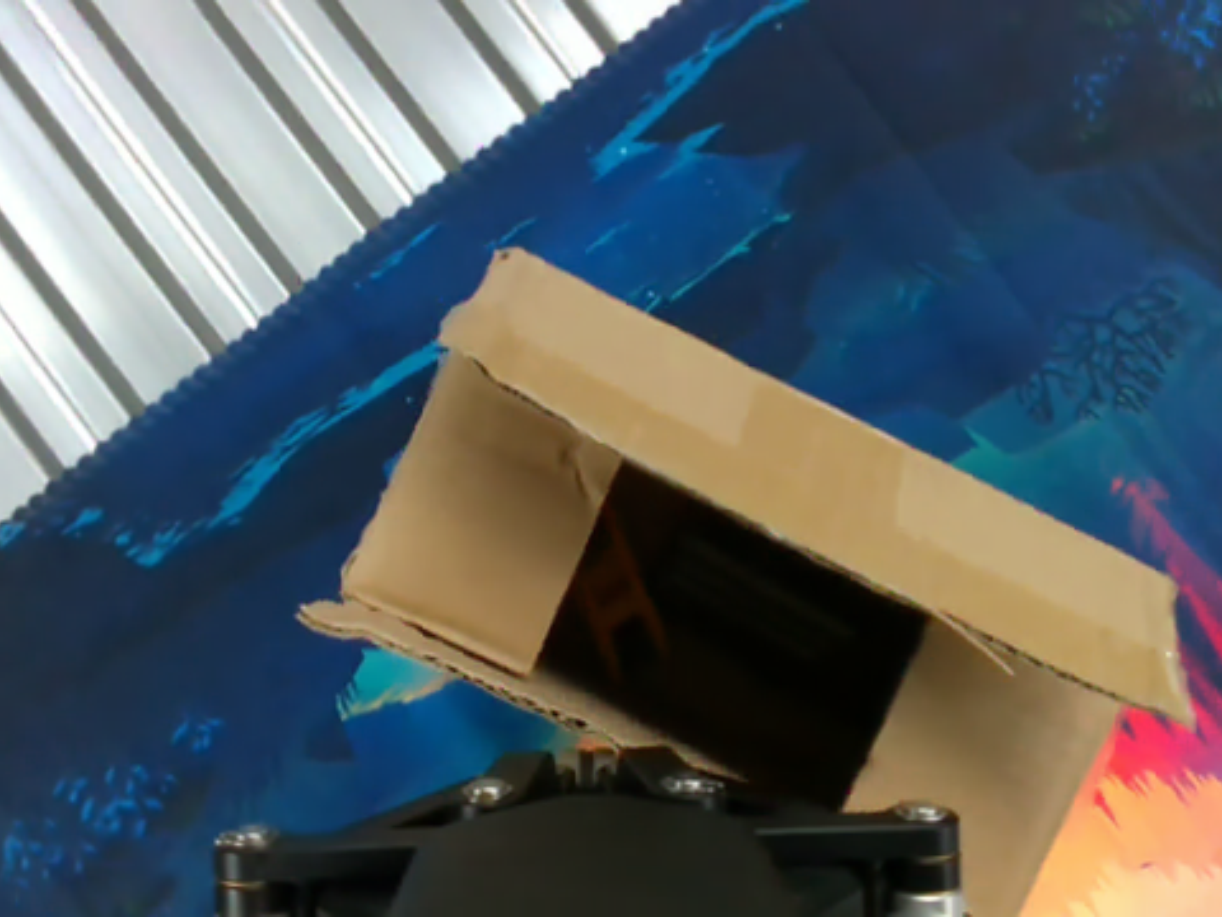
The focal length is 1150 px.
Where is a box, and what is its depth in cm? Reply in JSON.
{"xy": [668, 551], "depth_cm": 43.5}
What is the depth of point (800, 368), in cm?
46.0
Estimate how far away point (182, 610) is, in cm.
45.4
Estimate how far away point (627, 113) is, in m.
0.464
